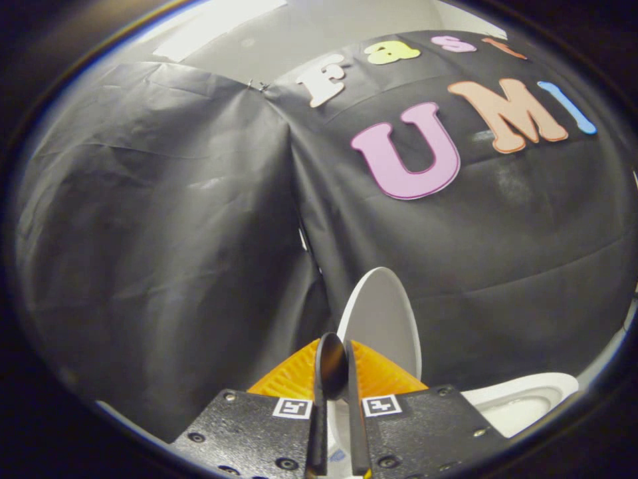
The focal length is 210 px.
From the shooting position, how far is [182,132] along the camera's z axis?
1.589ft

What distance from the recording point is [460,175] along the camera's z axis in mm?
446

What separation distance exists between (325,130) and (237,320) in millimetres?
773

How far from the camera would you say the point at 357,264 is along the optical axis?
0.61 m

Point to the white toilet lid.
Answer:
(383, 319)

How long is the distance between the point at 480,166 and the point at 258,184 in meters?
0.60

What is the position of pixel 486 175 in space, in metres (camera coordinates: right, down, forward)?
(0.426, -0.197, 0.403)

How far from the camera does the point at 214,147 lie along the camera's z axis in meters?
0.54

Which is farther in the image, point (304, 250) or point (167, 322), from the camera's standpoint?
point (304, 250)

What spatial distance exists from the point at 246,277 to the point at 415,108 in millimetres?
728

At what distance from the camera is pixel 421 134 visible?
0.50m

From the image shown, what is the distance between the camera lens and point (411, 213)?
1.762ft

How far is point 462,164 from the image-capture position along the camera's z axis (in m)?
0.44

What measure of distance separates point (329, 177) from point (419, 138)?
32.9cm

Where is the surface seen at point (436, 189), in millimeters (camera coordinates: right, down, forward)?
(308, -154, 491)

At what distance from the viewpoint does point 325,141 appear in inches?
28.59

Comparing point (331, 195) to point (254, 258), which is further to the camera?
point (331, 195)

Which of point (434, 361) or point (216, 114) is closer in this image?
point (434, 361)

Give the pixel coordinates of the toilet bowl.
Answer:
[523,399]
